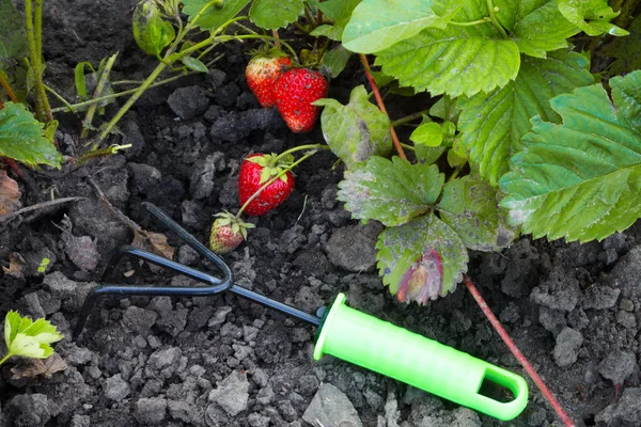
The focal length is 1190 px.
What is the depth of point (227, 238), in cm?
68.6
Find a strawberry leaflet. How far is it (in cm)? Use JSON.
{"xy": [517, 109], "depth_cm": 64.0}
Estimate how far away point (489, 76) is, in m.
0.62
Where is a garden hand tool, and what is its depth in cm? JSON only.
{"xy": [343, 334], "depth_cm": 61.4}
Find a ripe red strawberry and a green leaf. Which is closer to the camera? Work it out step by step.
Ripe red strawberry: at (299, 97), depth ~ 71.7 cm
Green leaf: at (452, 61), depth ~ 63.3 cm
Depths: 63.3 < 71.7
Closer: green leaf
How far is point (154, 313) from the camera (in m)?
0.66
